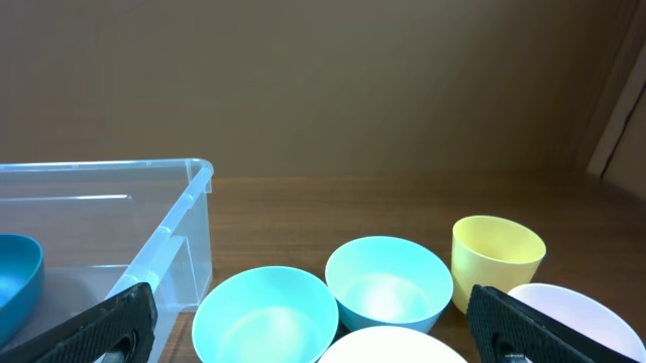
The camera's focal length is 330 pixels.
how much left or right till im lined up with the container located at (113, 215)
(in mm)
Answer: Left 231 mm.
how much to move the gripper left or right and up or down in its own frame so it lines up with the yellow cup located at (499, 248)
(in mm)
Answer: Right 184 mm, down 133 mm.
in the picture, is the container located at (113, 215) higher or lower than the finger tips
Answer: Higher.
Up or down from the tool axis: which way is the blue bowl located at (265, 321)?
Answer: Down.
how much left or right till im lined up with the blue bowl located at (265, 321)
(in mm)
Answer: Left 54 mm.
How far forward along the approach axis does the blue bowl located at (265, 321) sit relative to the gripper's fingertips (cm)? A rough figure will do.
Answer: 16 cm.
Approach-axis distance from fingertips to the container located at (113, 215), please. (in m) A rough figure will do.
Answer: 0.24 m.
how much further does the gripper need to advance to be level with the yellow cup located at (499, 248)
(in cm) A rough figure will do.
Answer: 21 cm.
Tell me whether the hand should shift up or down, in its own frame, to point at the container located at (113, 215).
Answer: Down.
